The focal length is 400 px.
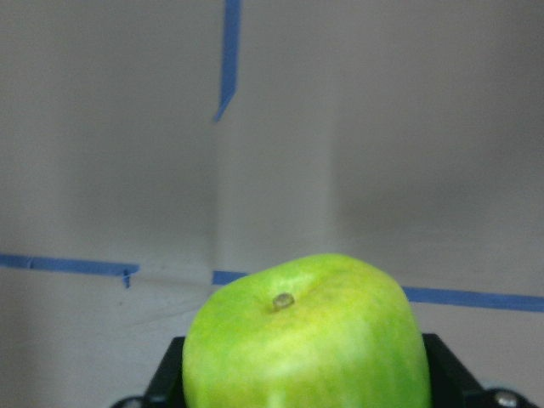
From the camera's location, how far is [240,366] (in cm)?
13.2

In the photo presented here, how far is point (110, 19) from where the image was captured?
0.239 metres

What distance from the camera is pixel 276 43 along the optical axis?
0.229 metres

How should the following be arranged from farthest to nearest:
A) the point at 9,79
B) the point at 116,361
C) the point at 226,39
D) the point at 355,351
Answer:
the point at 116,361
the point at 9,79
the point at 226,39
the point at 355,351

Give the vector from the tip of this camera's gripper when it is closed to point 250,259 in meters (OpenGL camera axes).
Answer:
(-0.027, 0.022, -0.095)

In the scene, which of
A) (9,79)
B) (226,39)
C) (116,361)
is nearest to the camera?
(226,39)

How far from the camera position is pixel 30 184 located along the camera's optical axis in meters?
0.267

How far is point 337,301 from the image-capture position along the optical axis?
0.484 ft

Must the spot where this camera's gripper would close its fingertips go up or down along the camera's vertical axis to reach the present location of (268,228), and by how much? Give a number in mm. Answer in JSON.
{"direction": "up", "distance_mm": 42}

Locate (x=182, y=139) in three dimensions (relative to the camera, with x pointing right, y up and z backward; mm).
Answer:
(-57, 40, -247)

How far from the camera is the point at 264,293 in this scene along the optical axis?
16.7 centimetres

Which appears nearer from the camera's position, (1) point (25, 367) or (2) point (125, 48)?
(2) point (125, 48)

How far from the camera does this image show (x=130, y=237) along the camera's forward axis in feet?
0.866

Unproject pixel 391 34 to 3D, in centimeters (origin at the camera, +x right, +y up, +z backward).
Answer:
(6.5, 9.4, -22.0)

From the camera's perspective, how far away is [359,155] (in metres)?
0.234

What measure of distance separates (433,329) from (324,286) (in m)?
0.126

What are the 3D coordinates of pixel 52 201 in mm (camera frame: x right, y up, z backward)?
(-150, 2, -267)

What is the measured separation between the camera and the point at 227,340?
0.141m

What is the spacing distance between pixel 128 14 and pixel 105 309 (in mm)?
195

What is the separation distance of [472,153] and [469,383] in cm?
15.1

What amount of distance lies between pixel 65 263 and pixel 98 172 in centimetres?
6.9

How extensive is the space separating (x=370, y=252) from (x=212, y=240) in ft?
0.329

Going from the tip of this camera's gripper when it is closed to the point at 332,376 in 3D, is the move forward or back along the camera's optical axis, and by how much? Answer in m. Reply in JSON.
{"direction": "back", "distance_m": 0.034}

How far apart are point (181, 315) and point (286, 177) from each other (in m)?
0.120

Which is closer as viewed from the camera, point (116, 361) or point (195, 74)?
point (195, 74)

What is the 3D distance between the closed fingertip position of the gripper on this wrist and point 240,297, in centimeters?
3.2

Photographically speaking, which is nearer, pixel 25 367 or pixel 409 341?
pixel 409 341
